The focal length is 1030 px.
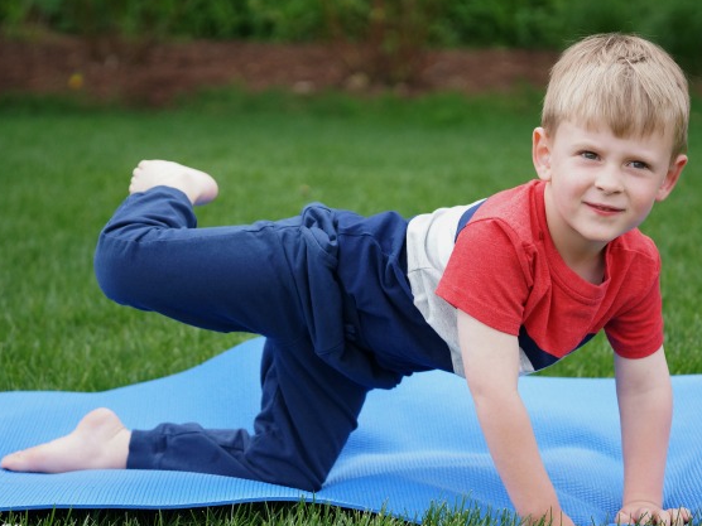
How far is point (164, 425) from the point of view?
241cm

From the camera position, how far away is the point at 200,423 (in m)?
2.65

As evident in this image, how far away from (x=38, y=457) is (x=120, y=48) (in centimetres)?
761

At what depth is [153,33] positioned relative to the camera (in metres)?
9.51

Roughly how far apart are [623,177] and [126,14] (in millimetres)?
8187

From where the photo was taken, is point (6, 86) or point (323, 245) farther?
point (6, 86)

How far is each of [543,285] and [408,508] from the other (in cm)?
53

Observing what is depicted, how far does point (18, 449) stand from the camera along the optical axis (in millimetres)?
2462

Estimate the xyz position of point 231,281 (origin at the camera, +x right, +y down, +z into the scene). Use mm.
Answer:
(-242, 38, 2100)

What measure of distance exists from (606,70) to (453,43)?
27.5 ft

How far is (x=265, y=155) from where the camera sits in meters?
6.61

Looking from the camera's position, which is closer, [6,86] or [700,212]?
[700,212]

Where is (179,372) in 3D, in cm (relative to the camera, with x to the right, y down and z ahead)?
(-50, 32, 305)

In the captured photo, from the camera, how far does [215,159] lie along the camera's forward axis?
21.1 feet

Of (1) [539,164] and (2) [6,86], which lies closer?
(1) [539,164]

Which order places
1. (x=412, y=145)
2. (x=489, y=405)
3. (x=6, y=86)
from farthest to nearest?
1. (x=6, y=86)
2. (x=412, y=145)
3. (x=489, y=405)

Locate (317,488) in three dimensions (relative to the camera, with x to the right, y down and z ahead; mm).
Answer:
(-73, 491, 2247)

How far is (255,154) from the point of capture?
6634 mm

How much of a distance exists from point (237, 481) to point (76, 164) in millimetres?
4247

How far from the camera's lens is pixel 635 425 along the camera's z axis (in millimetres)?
2136

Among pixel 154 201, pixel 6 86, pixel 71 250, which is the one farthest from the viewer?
pixel 6 86

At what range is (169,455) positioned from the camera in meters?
2.35

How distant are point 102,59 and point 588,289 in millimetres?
8131
